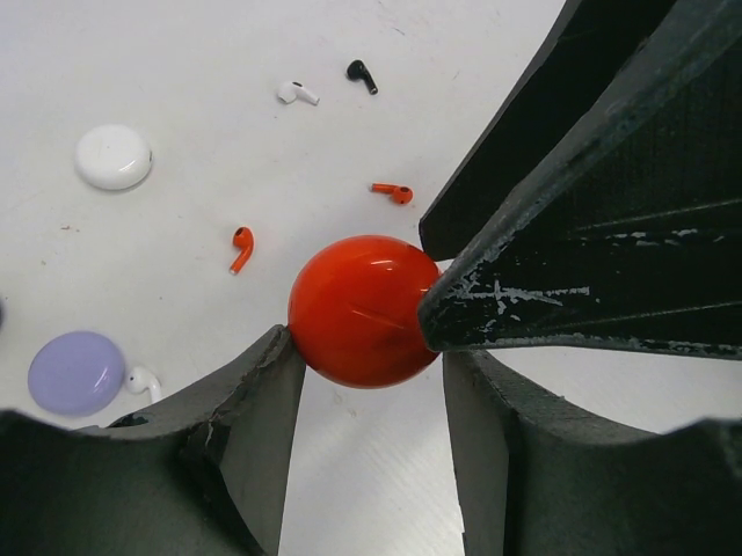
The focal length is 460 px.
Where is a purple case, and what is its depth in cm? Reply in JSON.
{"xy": [75, 371], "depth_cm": 25.9}
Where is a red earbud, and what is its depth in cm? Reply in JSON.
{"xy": [242, 247], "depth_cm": 31.3}
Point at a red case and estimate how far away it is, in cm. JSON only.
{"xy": [354, 307], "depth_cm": 12.5}
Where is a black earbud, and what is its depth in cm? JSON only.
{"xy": [362, 75], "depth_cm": 38.2}
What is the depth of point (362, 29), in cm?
40.6
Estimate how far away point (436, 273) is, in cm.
12.9
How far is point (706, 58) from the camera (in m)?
0.060
